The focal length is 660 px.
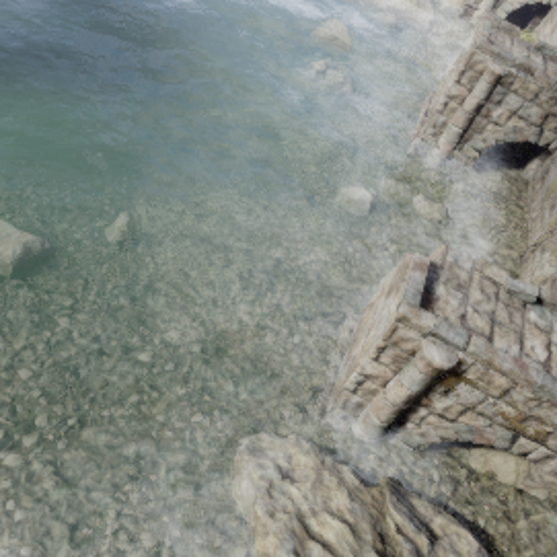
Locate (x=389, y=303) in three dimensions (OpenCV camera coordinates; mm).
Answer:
(1818, 355, 10461)

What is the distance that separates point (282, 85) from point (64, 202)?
813 centimetres

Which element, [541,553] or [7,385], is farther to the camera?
[7,385]

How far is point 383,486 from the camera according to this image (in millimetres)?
10142

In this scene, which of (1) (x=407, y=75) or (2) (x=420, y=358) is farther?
(1) (x=407, y=75)

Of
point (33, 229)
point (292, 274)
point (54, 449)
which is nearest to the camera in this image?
point (54, 449)

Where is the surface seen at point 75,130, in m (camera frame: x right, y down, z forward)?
(-4.69, -3.54, 15.71)

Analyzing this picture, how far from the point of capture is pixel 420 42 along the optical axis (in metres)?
22.7

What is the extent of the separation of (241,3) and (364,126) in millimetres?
7333

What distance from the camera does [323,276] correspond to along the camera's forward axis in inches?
553

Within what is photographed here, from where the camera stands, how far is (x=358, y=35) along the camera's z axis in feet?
73.2

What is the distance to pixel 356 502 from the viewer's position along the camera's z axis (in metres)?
9.67

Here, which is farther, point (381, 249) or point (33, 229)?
point (381, 249)

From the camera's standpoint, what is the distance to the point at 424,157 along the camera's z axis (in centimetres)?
1797

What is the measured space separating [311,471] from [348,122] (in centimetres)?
1139

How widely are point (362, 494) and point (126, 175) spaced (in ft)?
29.1

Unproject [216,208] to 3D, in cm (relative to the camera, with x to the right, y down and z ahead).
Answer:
(-133, -165, 1500)

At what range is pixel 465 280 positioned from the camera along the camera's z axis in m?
10.3

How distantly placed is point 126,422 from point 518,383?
605 centimetres

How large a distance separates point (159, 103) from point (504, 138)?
9.16m

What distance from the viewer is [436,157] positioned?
17.6 metres

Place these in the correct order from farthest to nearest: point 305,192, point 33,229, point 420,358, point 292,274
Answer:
point 305,192, point 292,274, point 33,229, point 420,358

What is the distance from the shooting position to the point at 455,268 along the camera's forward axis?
411 inches
